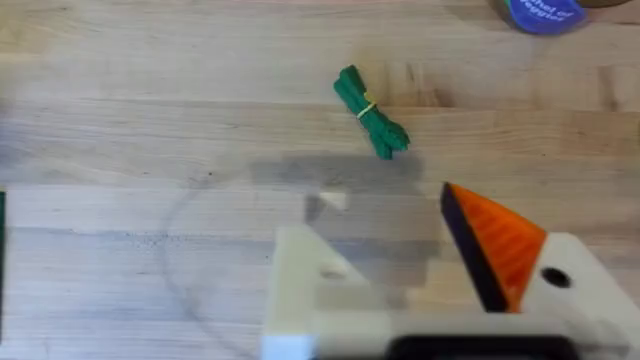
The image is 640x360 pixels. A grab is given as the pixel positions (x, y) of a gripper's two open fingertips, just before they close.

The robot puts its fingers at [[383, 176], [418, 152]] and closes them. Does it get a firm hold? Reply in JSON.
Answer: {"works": false, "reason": "slips"}

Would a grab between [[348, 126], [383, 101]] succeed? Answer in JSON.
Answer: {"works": true}

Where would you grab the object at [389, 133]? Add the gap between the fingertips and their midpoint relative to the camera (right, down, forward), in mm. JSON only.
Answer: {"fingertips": [[350, 128], [386, 103]], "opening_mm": 45, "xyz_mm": [52, -69, 370]}

